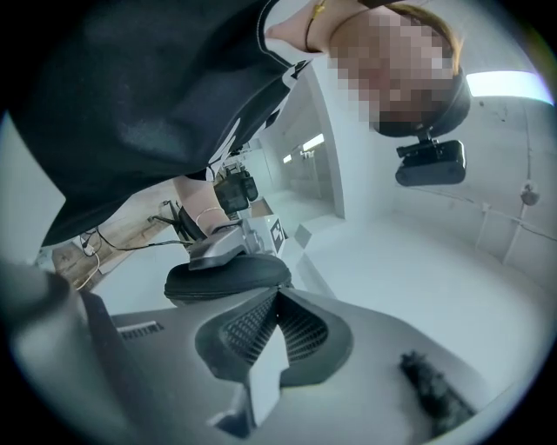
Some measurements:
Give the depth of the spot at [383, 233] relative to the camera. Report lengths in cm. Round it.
131 cm
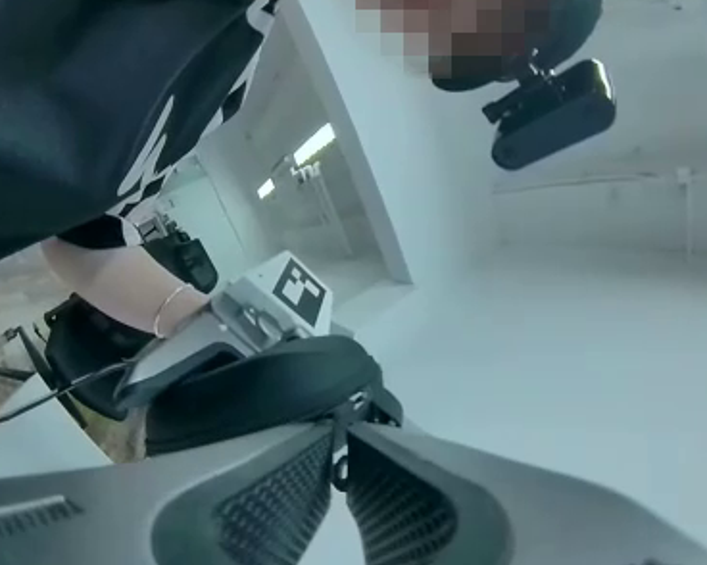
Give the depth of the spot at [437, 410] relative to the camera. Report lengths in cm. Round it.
104 cm
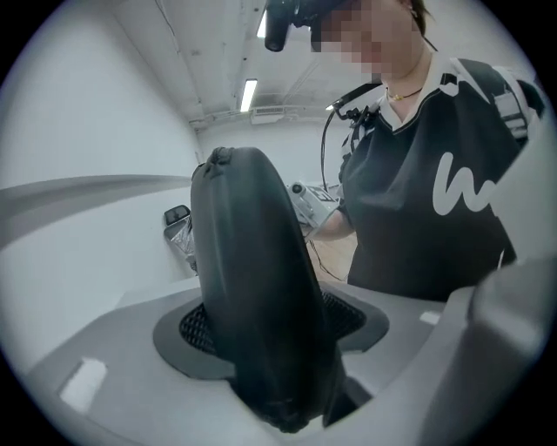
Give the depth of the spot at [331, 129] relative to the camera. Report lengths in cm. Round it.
339 cm
